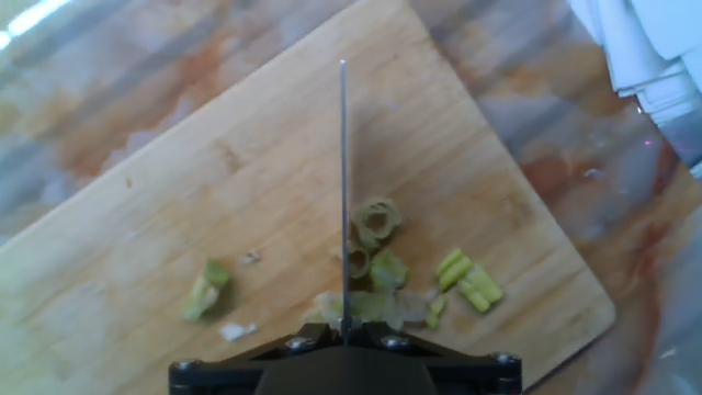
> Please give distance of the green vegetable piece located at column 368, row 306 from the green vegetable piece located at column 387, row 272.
I get 0.9 inches.
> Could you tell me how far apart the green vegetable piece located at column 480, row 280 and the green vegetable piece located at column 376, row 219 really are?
It comes to 2.6 inches.
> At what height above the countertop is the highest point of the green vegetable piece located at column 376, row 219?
Its top is 0.8 inches up.
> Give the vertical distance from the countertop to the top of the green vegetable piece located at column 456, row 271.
It reaches 0.8 inches.
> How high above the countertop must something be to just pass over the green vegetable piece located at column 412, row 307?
It reaches 0.7 inches.
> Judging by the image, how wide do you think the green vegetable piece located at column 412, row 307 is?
It measures about 0.7 inches.
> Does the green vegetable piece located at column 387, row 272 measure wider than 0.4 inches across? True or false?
true
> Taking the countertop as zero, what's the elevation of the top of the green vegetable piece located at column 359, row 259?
Its top is 0.7 inches up.
